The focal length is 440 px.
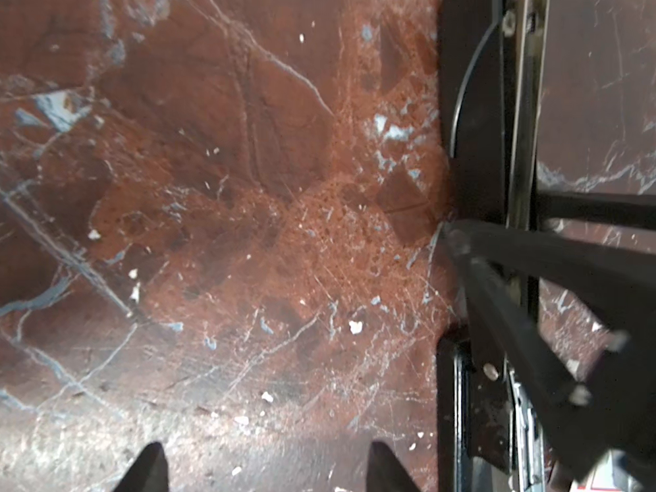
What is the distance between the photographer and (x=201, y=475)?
0.150 m

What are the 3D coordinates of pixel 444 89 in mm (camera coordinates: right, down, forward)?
(45, -58, 180)

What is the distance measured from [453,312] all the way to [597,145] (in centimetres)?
12.2

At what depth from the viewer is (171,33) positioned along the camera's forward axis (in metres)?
0.120

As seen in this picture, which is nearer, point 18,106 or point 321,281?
point 18,106

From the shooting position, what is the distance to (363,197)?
17.0 centimetres

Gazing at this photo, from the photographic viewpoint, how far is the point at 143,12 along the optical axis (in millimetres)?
115

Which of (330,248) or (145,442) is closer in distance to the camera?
(145,442)

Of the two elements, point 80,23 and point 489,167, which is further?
point 489,167

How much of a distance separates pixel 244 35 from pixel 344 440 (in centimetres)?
14.6

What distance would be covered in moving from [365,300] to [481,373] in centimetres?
5.9

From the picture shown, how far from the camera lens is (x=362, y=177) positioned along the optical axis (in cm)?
16.8

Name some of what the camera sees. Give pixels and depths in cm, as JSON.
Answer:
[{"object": "stapler", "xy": [483, 97], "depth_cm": 17.0}]

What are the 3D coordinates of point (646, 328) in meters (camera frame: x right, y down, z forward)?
(0.077, 0.018, 0.123)

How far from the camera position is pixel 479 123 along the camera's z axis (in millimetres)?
174

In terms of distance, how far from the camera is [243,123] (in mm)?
137

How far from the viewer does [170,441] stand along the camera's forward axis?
14.1 cm

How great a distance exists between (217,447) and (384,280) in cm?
8.5
